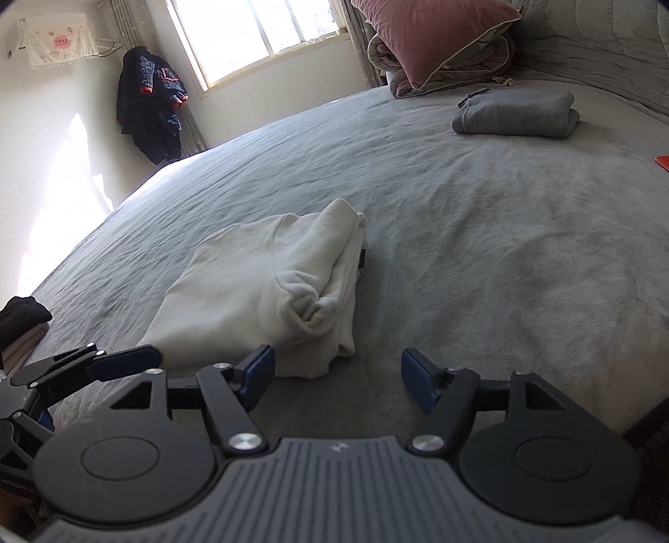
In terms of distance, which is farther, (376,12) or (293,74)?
(293,74)

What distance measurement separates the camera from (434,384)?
9.6 centimetres

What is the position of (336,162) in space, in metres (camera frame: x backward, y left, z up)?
(-0.531, 0.002, 0.205)

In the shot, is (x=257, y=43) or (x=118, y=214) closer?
(x=118, y=214)

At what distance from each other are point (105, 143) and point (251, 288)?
276.6cm

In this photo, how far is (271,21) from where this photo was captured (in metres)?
2.026

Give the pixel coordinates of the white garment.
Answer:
(272,287)

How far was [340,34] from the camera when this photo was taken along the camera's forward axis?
2.011 m

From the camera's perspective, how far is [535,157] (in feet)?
1.034

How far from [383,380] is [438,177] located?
271mm

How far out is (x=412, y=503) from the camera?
0.043 m

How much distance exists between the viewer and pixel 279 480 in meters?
0.048

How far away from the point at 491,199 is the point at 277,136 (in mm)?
993

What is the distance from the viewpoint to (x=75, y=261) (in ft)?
2.837

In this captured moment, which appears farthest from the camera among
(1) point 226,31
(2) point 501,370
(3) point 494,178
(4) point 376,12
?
(1) point 226,31

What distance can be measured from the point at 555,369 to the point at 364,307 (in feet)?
0.443

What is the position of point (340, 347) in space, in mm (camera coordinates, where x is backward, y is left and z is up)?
(-182, -1, -42)

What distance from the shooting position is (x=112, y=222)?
3.762ft
